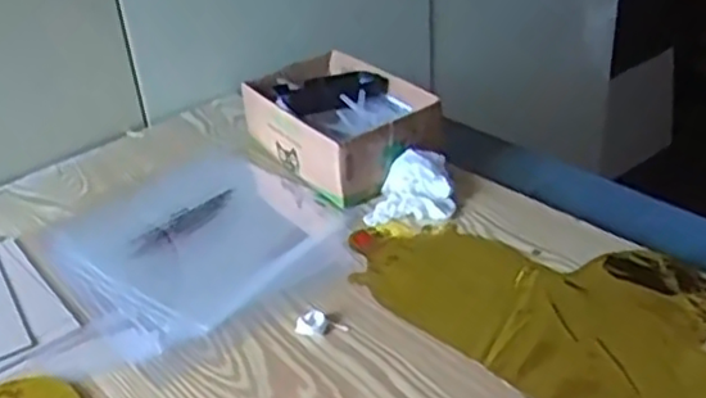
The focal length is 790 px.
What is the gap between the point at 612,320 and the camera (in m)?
0.591

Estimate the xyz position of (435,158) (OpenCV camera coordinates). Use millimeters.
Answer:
(78, -38, 753)

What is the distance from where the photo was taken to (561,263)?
66.7 centimetres

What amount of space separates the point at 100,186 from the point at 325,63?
0.909ft

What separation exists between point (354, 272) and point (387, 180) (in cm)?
13.5

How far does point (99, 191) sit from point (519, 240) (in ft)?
1.383

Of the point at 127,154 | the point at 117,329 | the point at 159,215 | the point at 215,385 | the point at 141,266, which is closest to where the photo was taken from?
the point at 215,385

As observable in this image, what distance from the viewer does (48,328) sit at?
0.621 meters

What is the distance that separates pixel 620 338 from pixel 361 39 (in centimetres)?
87.3

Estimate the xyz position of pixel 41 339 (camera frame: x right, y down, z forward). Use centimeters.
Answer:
(-24.4, 11.0, 60.9)

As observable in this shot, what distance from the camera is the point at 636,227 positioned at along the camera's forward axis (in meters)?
0.799

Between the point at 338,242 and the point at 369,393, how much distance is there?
0.190 metres

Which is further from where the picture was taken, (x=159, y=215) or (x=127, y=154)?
(x=127, y=154)

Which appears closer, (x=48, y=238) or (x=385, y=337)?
(x=385, y=337)

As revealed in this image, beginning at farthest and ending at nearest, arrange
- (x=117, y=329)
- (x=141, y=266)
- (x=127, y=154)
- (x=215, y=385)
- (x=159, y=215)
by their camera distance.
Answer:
(x=127, y=154)
(x=159, y=215)
(x=141, y=266)
(x=117, y=329)
(x=215, y=385)

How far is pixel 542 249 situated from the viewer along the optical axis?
67.8 centimetres

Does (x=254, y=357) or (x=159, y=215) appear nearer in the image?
(x=254, y=357)

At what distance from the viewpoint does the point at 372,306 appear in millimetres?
618

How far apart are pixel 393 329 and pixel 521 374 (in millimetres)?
97

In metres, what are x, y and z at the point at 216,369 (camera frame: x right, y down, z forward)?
(-0.100, 0.124, 0.575)

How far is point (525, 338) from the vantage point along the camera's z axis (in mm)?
585

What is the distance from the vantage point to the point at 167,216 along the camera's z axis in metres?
0.753

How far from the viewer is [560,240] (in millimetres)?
680
